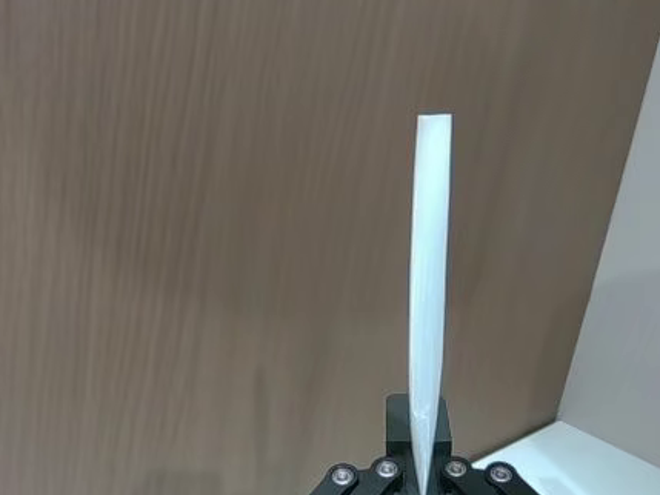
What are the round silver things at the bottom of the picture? Metal screws or bolts
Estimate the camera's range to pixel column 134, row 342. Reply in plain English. Roughly 12.3 in from the viewpoint.
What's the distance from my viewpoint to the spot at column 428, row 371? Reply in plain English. Roughly 6.3 in.
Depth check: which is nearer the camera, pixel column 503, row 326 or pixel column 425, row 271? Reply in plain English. Pixel column 425, row 271, it seems.
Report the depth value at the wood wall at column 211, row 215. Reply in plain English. Estimated at 13.0 in.
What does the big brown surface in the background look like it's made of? It looks like wood or a wood-grain laminate.
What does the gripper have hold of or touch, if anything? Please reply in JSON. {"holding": "a long, thin white strip"}
